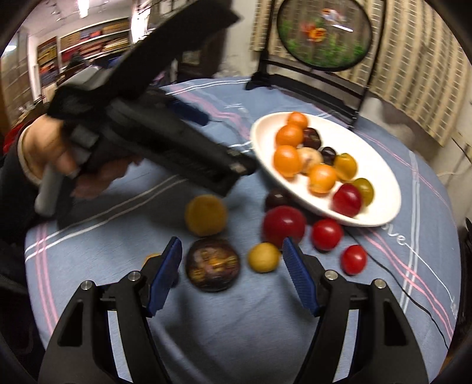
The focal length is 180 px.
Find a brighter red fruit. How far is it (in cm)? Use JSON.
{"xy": [284, 221], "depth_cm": 14.5}
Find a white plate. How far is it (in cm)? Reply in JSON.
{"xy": [384, 208], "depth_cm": 18.7}
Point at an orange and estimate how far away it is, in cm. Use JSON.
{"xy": [287, 163], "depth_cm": 20.0}
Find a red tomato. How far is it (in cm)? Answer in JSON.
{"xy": [327, 232], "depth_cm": 15.4}
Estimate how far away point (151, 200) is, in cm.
18.6
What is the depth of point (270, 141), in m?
0.28
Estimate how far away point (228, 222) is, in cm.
18.0
